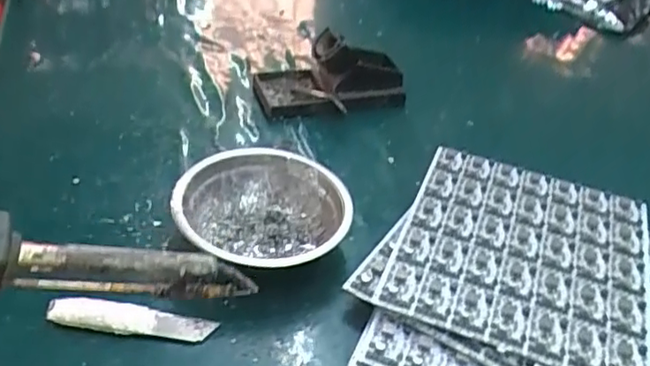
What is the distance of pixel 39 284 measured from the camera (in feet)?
0.870

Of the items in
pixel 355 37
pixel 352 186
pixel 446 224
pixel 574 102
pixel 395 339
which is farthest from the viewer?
pixel 355 37

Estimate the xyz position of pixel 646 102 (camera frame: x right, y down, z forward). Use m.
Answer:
(0.322, -0.080, 0.620)

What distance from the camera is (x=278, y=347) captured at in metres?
0.403

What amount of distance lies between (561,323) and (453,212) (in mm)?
114

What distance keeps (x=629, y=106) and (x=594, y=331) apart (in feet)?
1.025

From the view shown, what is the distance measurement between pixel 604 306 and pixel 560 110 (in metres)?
0.271

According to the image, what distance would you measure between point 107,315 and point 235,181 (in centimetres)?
14.4

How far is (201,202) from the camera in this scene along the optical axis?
18.45 inches

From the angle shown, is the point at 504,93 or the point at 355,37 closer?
the point at 504,93

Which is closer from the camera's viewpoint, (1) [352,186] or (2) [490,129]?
(1) [352,186]

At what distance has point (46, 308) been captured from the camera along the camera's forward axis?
394 millimetres

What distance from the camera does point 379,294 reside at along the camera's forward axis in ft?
1.342

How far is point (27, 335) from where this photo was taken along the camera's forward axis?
1.267 ft

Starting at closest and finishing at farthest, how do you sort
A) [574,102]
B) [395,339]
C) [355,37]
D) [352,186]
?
[395,339] → [352,186] → [574,102] → [355,37]

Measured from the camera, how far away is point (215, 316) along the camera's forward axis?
1.360 ft

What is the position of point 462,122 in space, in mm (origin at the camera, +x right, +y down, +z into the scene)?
(139, -61, 630)

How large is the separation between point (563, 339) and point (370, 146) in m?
0.247

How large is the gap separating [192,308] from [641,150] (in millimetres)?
482

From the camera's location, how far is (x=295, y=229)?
1.588 ft

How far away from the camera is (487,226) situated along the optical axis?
1.530 ft

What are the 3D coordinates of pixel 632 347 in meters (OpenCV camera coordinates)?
(0.194, 0.104, 0.391)

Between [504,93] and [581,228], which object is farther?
[504,93]
